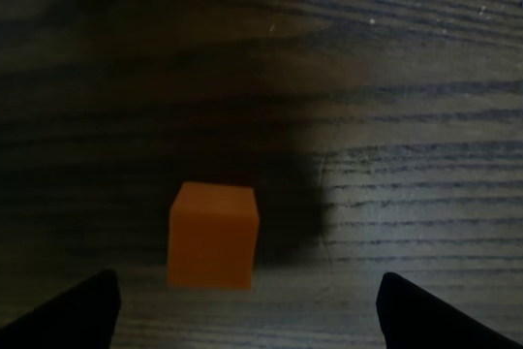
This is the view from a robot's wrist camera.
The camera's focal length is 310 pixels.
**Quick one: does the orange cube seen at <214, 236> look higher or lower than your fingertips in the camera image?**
Higher.

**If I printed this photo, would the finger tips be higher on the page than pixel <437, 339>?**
Yes.

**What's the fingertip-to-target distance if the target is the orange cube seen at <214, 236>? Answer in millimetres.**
~21 millimetres.

